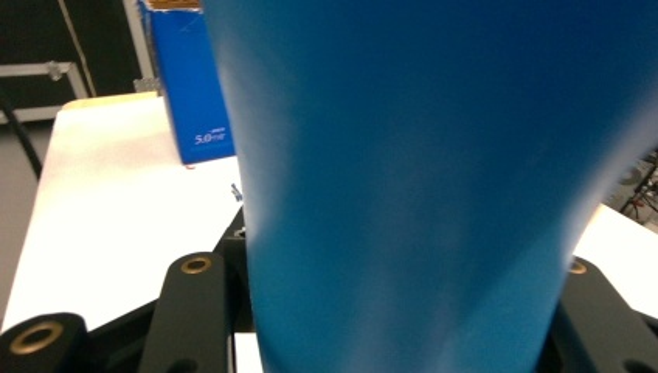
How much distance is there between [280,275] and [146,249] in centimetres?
26.7

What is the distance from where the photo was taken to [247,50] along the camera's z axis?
0.150 ft

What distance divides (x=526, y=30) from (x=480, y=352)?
55 mm

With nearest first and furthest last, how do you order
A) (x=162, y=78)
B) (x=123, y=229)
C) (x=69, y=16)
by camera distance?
(x=123, y=229), (x=162, y=78), (x=69, y=16)

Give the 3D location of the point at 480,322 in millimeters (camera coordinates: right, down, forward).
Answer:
(27, 24, 59)

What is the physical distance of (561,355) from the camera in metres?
0.062

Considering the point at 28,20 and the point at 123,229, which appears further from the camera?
the point at 28,20

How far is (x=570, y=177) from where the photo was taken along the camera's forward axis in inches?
1.85

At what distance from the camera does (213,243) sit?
29.6 cm

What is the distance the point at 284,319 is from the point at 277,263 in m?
0.013

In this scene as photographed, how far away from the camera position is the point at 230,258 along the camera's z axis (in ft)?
0.275

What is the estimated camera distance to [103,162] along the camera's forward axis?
0.386 meters

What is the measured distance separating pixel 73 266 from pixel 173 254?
74mm

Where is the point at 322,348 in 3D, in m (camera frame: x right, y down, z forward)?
(-0.001, 0.032, 0.067)

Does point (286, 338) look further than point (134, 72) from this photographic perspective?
No

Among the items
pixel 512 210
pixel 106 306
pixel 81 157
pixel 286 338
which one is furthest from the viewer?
pixel 81 157

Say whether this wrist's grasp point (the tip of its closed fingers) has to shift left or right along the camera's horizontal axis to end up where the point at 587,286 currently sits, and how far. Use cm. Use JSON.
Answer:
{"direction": "right", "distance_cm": 4.6}

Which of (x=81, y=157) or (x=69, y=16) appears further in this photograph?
(x=69, y=16)

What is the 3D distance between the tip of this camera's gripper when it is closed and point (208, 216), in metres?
0.245

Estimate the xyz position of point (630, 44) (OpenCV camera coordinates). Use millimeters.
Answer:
(34, -16, 38)

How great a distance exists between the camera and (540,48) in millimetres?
38

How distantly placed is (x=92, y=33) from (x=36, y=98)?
43.8 cm

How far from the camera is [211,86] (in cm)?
35.3

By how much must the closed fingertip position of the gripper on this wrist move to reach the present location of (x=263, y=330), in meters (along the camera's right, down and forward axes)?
(-0.023, 0.026, -0.037)

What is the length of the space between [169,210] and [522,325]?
1.070ft

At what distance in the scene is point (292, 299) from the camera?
65 millimetres

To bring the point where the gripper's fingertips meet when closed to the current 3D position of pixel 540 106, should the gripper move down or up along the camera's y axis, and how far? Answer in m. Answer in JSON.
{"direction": "up", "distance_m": 0.016}
